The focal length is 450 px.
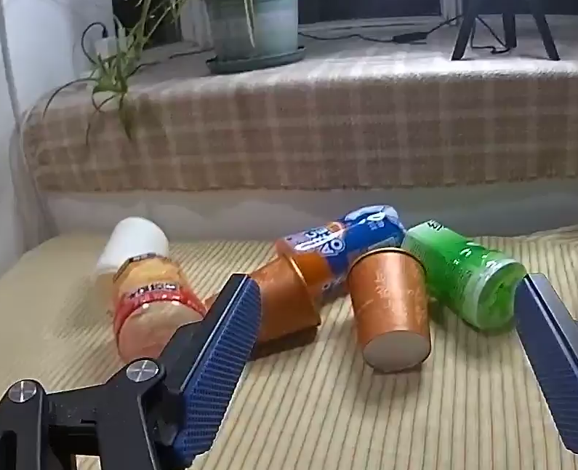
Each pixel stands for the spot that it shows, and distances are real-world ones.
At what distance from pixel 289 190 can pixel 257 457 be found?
32.9 cm

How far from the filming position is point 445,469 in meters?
0.249

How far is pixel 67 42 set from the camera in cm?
70.3

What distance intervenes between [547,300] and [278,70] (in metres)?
0.501

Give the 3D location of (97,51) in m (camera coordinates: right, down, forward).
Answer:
(-0.382, -0.324, 0.750)

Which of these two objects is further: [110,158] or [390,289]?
[110,158]

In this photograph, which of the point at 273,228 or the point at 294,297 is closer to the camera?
the point at 294,297

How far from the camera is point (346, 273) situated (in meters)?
0.422

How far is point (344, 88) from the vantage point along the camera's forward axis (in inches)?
18.00

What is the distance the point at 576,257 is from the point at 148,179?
531 millimetres

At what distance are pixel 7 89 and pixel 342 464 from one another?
699 millimetres

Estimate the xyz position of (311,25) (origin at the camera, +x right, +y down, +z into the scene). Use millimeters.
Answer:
(46, -581, 1157)

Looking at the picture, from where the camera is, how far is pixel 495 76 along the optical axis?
0.403 metres

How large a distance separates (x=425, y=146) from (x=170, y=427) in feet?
1.441

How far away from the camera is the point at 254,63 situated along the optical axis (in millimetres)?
559

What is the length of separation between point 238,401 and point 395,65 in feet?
1.276

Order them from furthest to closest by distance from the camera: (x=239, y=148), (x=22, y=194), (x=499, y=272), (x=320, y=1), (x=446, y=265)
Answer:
(x=320, y=1) → (x=22, y=194) → (x=239, y=148) → (x=446, y=265) → (x=499, y=272)

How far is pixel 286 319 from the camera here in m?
0.366

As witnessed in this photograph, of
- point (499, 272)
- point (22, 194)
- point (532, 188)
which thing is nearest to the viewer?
point (499, 272)

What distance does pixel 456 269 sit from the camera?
0.349 m

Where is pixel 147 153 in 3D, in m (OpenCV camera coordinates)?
(-0.192, -0.100, 0.572)

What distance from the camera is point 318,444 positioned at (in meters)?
0.290

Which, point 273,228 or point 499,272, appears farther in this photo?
point 273,228
